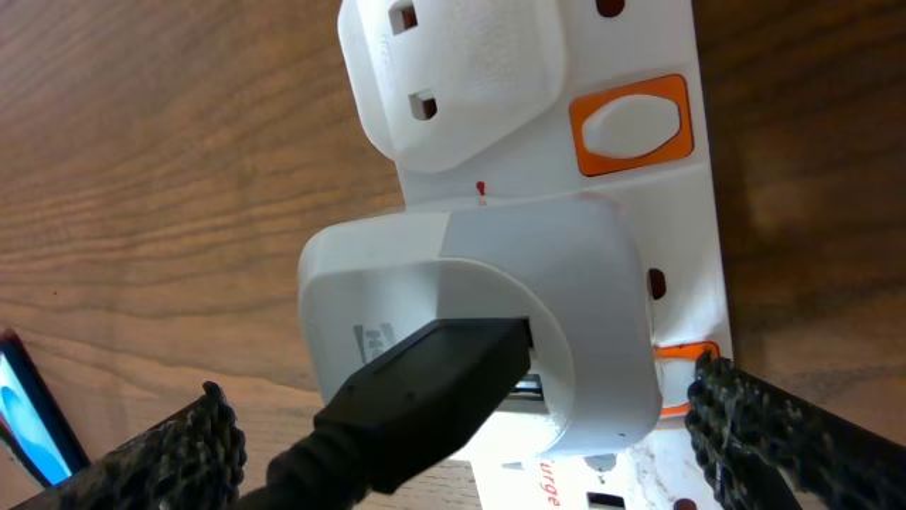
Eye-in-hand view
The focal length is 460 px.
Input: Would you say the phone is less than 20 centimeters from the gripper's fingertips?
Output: No
